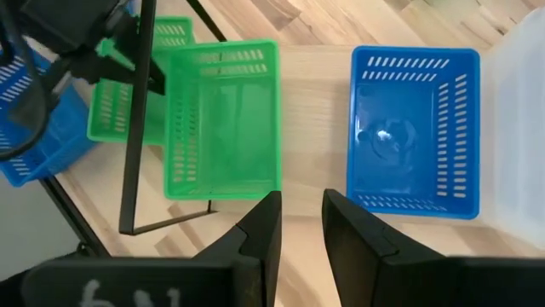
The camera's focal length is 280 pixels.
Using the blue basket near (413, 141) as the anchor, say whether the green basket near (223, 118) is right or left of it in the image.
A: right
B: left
B
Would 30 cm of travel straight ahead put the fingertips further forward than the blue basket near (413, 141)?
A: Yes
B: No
A
